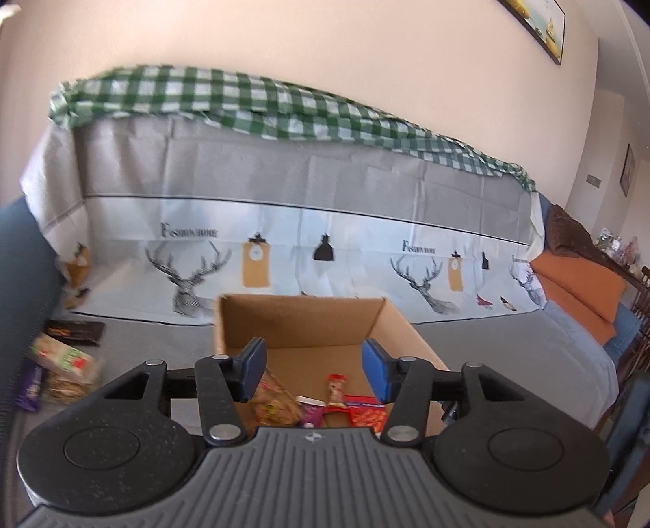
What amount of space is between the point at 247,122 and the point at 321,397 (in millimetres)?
530

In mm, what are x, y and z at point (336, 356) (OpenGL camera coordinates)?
(35, -142, -494)

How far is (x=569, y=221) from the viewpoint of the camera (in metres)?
1.042

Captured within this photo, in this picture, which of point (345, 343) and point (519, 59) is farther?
point (519, 59)

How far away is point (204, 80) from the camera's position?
517 millimetres

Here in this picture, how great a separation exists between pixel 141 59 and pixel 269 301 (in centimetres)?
69.0

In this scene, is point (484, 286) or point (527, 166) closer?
point (484, 286)

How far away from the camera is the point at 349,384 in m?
0.442

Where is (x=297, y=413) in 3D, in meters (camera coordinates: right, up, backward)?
(-0.022, -0.172, -0.338)

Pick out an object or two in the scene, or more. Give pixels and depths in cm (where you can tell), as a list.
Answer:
- loose packets (60,365)
- creased printed cloth (325,211): 70.9 cm

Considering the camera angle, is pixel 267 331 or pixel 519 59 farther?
pixel 519 59

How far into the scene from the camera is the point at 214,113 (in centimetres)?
52.5

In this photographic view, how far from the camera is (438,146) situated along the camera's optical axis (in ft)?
2.556

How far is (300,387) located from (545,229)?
1.351 m

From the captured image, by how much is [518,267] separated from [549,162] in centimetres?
74.1

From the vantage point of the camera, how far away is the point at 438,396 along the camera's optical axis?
0.089m

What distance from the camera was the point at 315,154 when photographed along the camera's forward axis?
2.156 ft

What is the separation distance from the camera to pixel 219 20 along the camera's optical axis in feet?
1.780
